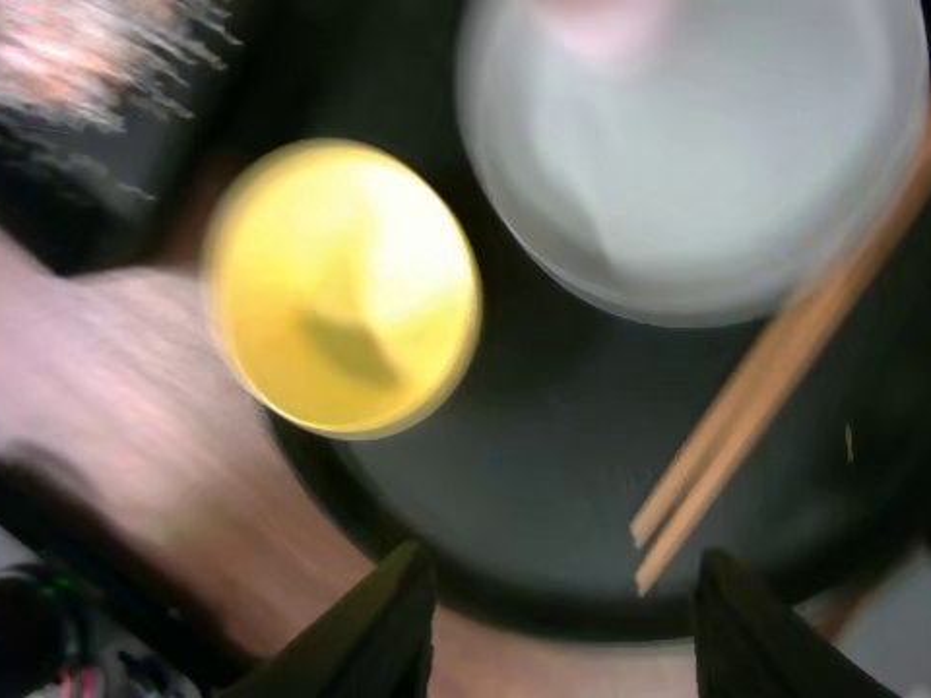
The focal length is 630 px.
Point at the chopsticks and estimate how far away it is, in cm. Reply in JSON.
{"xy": [796, 317], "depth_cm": 27.7}
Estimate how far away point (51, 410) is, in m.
0.360
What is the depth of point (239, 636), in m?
0.349
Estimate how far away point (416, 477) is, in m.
0.319
